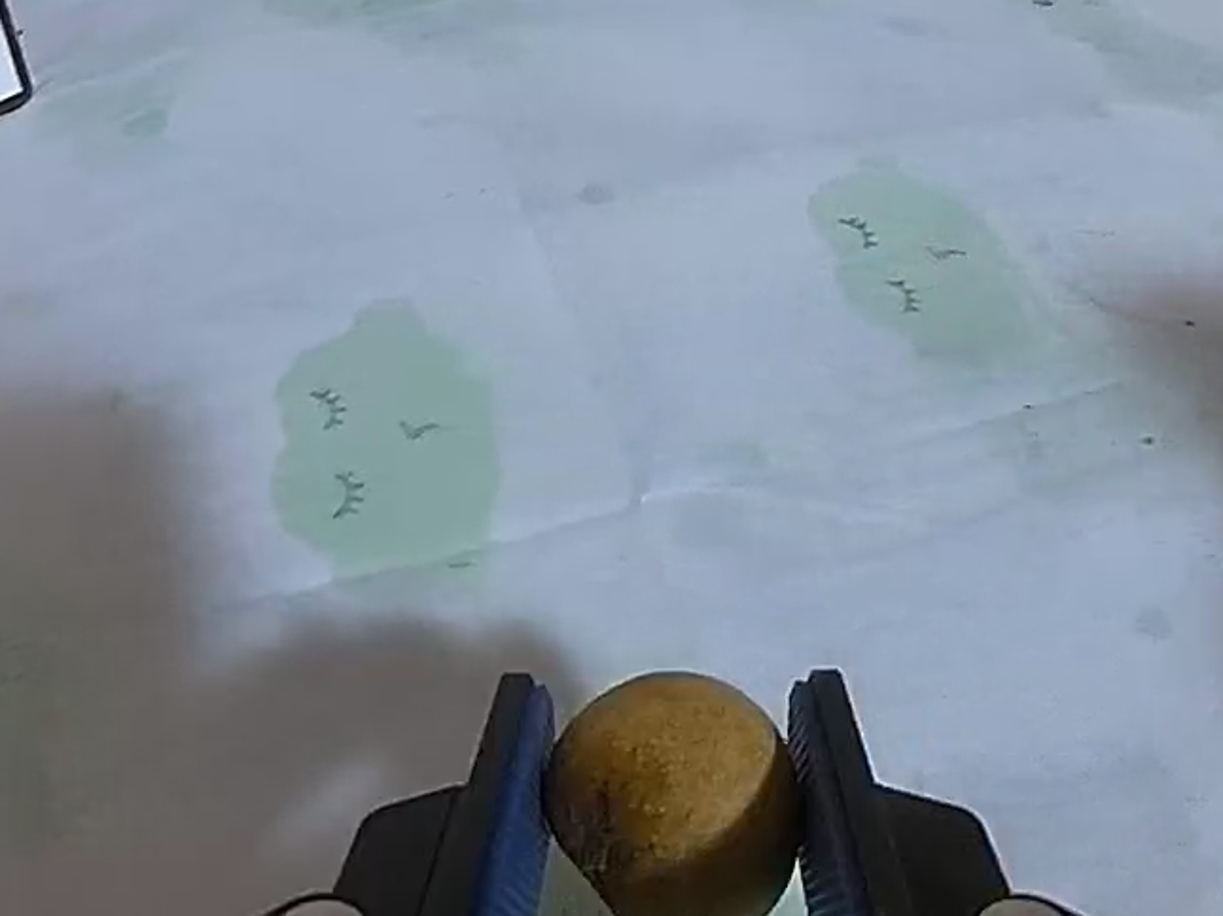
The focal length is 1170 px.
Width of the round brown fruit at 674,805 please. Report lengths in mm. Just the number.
23
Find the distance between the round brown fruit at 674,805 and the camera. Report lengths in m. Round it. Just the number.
0.10
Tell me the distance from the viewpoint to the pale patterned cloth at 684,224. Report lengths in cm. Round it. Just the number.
26
